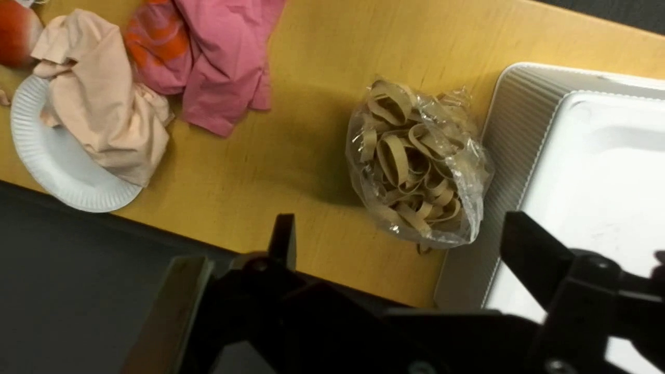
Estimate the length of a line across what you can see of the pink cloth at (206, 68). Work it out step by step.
True span ~ 16.6 cm
Endpoints: (136, 68), (267, 68)
Span in the image = 267 - 136 = 131 px
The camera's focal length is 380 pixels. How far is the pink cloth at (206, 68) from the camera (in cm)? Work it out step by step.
Distance = focal length * true span / span in the image = 380 * 16.6 / 131 = 48.2 cm
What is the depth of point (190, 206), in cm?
60.8
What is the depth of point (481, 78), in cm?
48.0
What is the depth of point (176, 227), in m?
0.63
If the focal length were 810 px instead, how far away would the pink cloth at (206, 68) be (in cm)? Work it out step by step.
Distance = focal length * true span / span in the image = 810 * 16.6 / 131 = 102.6 cm
